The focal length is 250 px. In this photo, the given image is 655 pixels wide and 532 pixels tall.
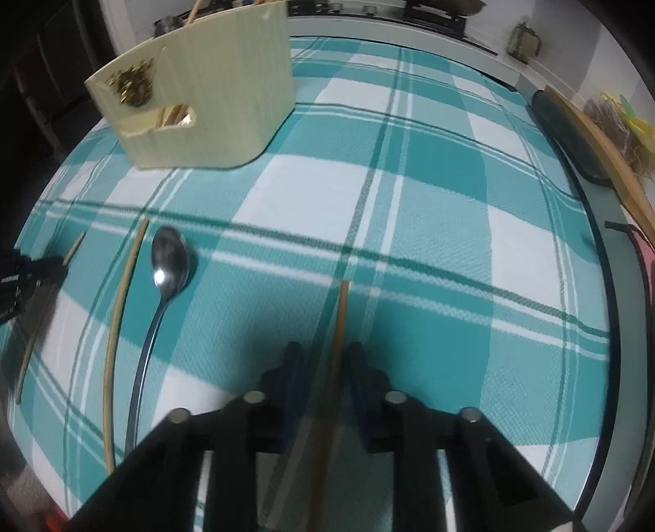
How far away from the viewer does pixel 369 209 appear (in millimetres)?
159

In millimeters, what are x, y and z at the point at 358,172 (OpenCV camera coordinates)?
(26, -82, 173)

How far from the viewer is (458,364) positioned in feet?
0.392

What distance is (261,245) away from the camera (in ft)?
0.491

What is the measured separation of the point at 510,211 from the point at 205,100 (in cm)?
24.3

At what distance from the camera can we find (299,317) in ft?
0.434

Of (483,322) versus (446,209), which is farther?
(446,209)

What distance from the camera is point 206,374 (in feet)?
0.394

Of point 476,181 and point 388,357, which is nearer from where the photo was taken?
point 388,357

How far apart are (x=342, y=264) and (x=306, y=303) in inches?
1.21

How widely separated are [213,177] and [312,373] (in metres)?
0.164

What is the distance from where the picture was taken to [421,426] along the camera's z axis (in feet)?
0.205

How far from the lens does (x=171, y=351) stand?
0.408 ft

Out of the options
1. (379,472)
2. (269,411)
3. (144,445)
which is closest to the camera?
(144,445)

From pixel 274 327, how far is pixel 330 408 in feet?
0.169

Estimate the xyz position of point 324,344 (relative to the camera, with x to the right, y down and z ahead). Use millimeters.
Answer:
(1, 31, 127)

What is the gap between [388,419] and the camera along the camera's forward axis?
0.072 m
